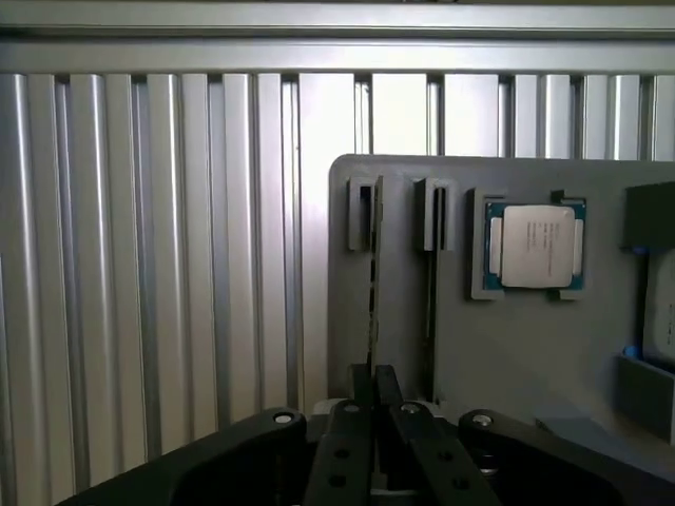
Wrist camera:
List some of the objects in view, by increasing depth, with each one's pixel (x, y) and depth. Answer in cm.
- black plastic bracket: [437, 200]; 19.5 cm
- black plastic bracket: [361, 190]; 20.3 cm
- black plastic bracket: [648, 208]; 20.9 cm
- silver CPU processor: [535, 246]; 21.1 cm
- black plastic bracket: [477, 199]; 21.1 cm
- black plastic bracket: [572, 196]; 21.3 cm
- gray plastic board: [522, 352]; 22.8 cm

